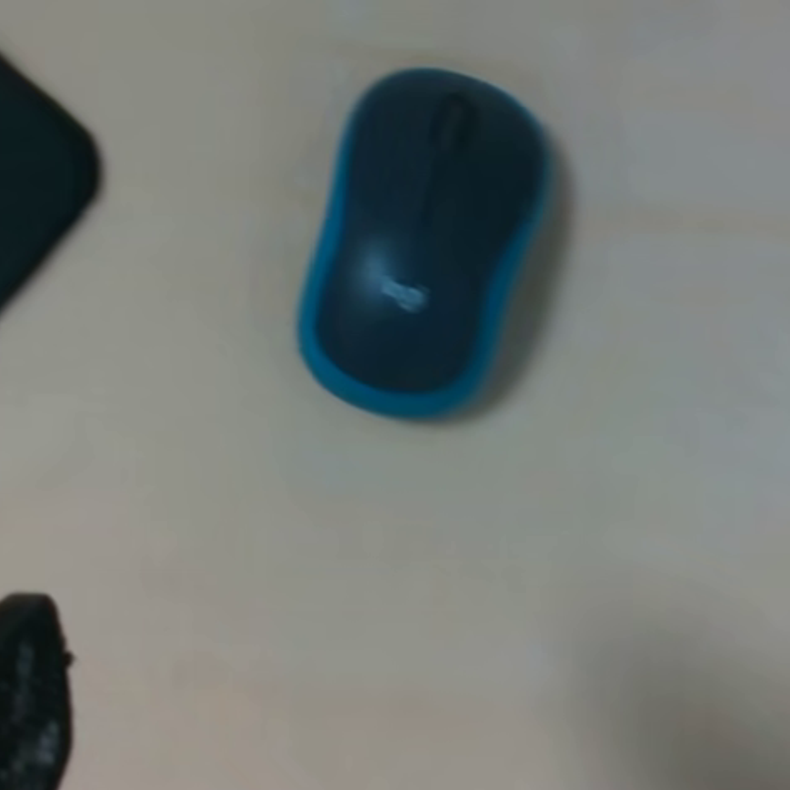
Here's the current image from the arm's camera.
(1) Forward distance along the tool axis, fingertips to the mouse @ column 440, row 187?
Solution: approx. 170mm
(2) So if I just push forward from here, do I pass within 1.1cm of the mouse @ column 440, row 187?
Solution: no
